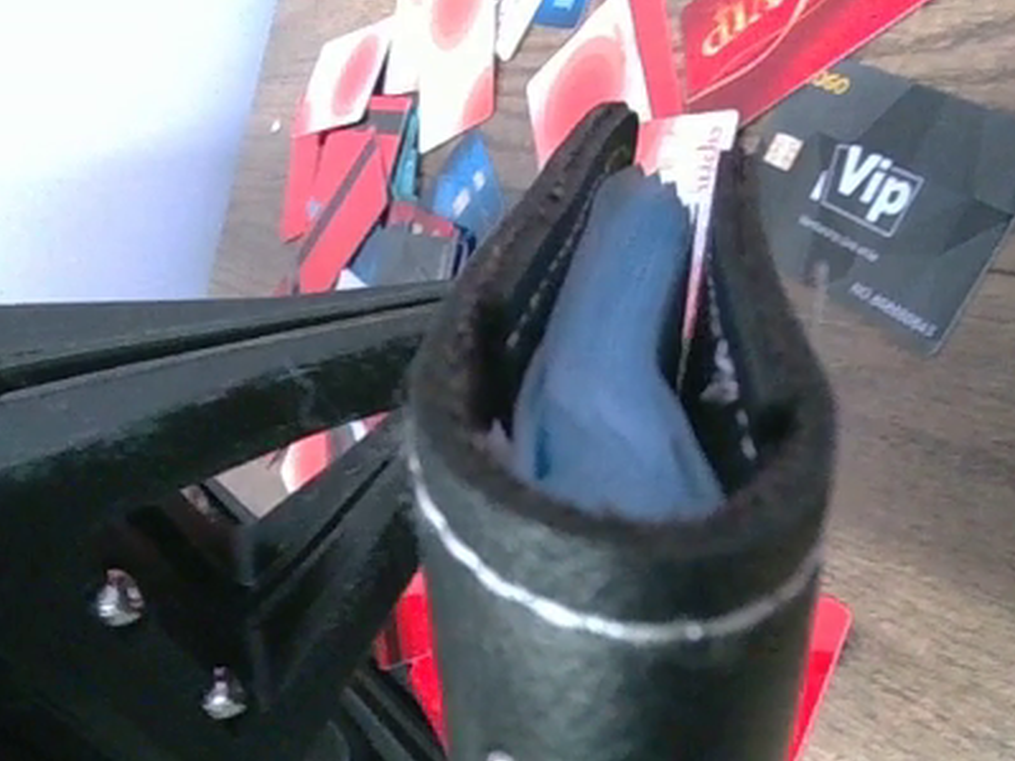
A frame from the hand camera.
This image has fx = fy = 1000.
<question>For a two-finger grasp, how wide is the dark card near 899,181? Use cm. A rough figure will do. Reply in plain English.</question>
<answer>That'd be about 5 cm.</answer>
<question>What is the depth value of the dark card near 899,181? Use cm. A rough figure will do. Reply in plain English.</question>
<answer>I'd estimate 24 cm.</answer>
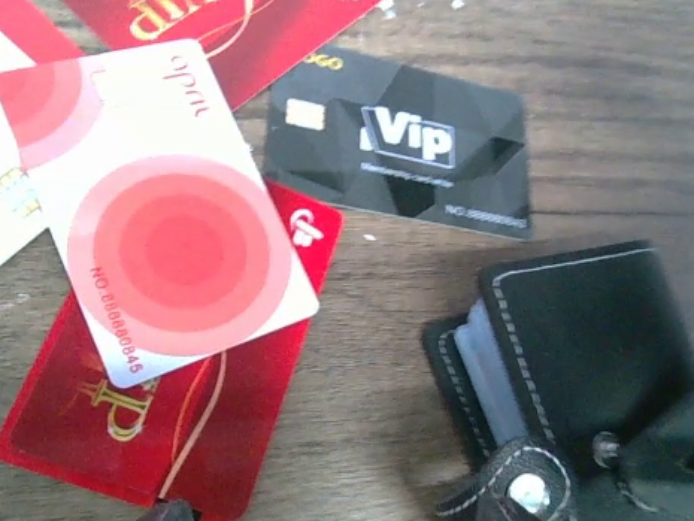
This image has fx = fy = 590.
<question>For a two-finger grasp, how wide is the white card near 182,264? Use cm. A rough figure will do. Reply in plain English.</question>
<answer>That'd be about 5 cm.</answer>
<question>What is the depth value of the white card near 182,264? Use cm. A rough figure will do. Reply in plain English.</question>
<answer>I'd estimate 14 cm.</answer>
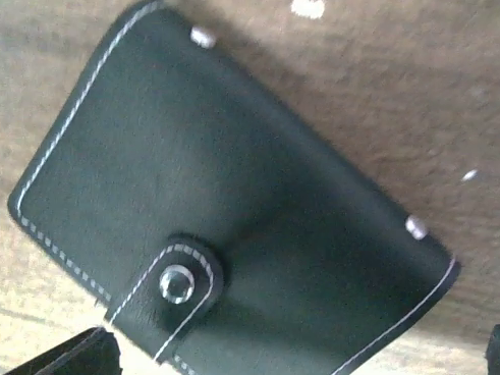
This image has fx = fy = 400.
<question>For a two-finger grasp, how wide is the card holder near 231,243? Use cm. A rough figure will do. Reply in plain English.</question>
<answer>That'd be about 10 cm.</answer>
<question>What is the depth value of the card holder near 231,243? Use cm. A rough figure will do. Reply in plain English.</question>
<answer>I'd estimate 10 cm.</answer>
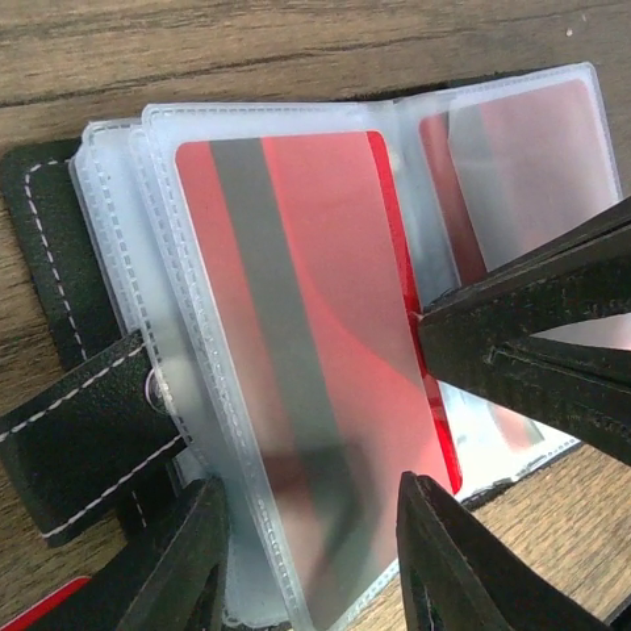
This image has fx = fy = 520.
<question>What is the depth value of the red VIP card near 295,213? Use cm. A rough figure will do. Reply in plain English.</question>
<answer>I'd estimate 10 cm.</answer>
